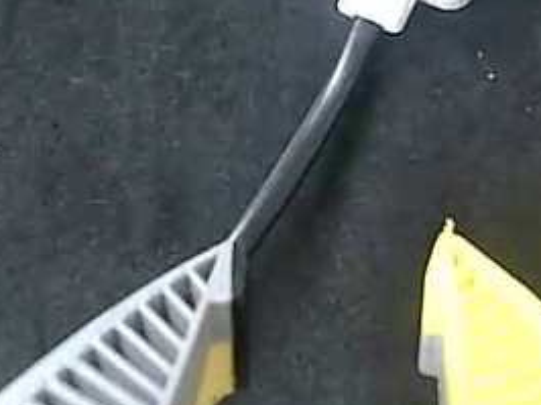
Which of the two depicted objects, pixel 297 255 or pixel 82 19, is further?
pixel 82 19

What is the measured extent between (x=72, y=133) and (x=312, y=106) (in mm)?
48

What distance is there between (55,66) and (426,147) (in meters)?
0.075

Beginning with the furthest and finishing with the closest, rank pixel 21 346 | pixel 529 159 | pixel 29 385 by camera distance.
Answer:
pixel 21 346
pixel 529 159
pixel 29 385

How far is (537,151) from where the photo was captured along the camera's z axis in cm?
15.2

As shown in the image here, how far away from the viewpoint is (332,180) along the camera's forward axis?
16.2 centimetres

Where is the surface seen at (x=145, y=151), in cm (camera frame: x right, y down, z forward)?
(-2.3, -1.0, 17.3)

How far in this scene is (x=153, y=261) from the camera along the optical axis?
0.169 metres

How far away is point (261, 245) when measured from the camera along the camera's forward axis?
0.164 meters

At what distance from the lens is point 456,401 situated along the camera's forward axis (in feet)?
0.340

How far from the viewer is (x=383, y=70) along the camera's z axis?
0.530ft

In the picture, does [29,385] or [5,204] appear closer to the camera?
[29,385]

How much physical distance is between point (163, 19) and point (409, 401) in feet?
0.274

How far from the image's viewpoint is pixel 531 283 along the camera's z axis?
0.149m

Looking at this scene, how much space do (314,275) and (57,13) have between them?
75mm

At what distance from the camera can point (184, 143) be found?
171mm

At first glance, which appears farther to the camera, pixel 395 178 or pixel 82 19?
pixel 82 19

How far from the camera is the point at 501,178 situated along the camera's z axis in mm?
153

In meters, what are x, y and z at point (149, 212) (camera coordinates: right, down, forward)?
(-0.022, 0.002, 0.171)

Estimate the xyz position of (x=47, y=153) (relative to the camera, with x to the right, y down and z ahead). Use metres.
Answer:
(-0.043, -0.009, 0.179)

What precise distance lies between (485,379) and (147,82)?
0.310 ft

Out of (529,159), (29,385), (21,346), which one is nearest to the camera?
(29,385)

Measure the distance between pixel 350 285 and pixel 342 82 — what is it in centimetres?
3.5
